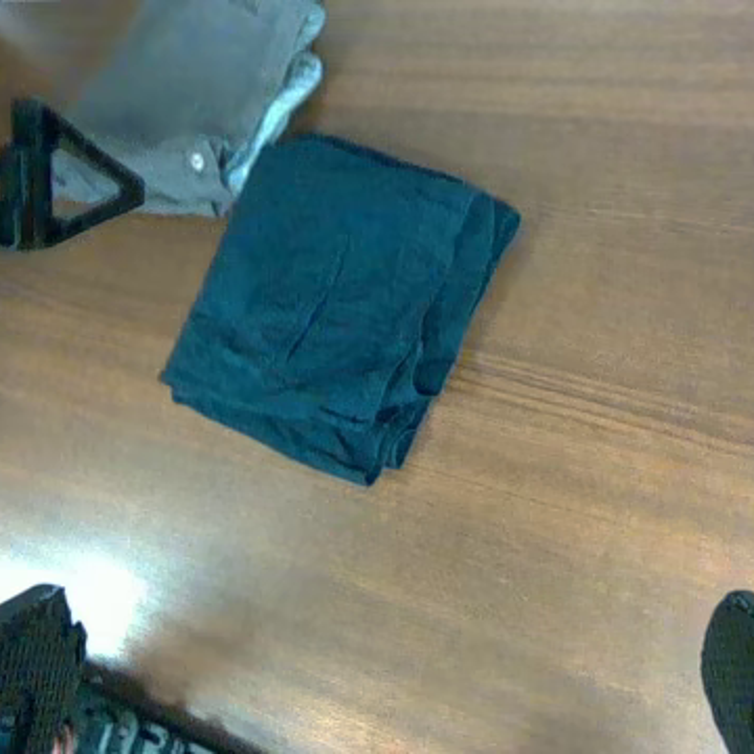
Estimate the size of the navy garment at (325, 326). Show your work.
Actual size ≈ 26.8 cm
Opposite edges: (270, 445), (402, 162)
Size in the image = sqrt((402 - 270)^2 + (445 - 162)^2) = 312 px
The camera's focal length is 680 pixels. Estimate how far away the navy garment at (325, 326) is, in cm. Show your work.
Distance from the camera = focal length * actual size / size in the image = 680 * 26.8 / 312 = 58.4 cm
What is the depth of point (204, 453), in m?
0.624
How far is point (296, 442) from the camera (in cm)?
58.3
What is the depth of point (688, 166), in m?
0.563
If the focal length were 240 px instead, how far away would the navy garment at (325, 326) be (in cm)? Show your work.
Distance from the camera = focal length * actual size / size in the image = 240 * 26.8 / 312 = 20.6 cm
